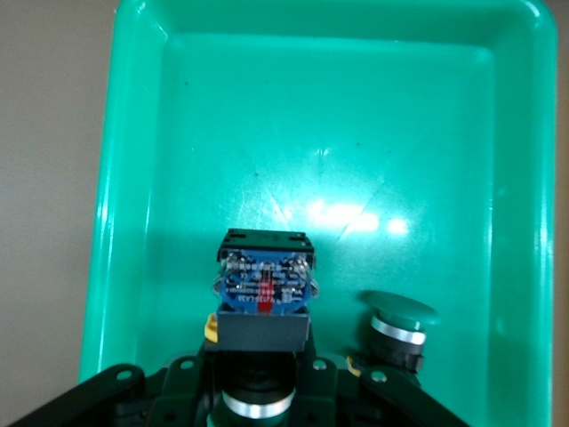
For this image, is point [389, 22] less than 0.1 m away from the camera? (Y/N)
N.
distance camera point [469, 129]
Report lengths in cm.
21.2 cm or so.
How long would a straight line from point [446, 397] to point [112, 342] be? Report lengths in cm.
The distance is about 19.8 cm.
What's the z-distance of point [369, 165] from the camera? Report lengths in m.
Maybe 0.213 m.
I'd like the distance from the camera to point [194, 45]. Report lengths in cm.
Roughly 22.0 cm.
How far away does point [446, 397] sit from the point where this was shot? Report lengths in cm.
20.2 cm, roughly.
